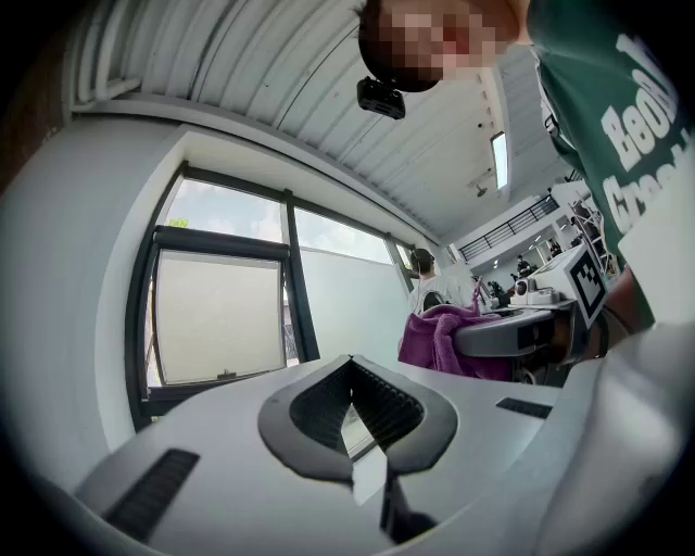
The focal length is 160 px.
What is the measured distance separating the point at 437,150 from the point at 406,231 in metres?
1.326

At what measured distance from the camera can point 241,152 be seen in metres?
0.912

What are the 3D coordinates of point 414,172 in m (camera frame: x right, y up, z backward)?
(0.839, 1.346, -1.831)

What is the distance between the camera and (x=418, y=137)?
1.387 m

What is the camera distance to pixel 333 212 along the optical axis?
70.35 inches

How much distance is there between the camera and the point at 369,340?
4.555 feet

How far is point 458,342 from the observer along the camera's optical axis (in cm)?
12.2

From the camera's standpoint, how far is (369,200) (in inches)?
73.20

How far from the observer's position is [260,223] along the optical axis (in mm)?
1173

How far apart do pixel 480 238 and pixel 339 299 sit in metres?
4.109

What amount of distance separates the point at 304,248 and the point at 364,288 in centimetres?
70.0

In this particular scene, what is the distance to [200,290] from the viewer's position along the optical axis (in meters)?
0.756

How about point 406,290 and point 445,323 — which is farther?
point 406,290

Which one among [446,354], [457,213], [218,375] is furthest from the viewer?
[457,213]

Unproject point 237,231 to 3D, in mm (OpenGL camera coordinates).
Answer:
(-800, 316, -1017)

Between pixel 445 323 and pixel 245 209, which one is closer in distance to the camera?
pixel 445 323

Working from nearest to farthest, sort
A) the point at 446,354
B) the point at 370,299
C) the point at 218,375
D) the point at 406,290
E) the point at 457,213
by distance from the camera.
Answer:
the point at 446,354
the point at 218,375
the point at 370,299
the point at 406,290
the point at 457,213

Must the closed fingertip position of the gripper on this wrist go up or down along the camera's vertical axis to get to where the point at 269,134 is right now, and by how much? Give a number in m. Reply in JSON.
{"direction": "up", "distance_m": 1.147}

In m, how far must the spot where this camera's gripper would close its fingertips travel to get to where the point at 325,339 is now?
1.094

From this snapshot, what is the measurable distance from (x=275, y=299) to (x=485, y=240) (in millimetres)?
4618

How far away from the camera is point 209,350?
72.0 centimetres

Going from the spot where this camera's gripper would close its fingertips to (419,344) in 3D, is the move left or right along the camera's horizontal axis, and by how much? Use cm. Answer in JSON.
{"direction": "right", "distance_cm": 6.4}

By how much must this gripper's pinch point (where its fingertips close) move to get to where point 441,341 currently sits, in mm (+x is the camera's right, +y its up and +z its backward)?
(71, -3, -14)

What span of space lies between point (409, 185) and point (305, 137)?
1.483 meters

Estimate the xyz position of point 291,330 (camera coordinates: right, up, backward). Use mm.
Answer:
(-342, -324, -913)

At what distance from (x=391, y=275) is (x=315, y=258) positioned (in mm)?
1124
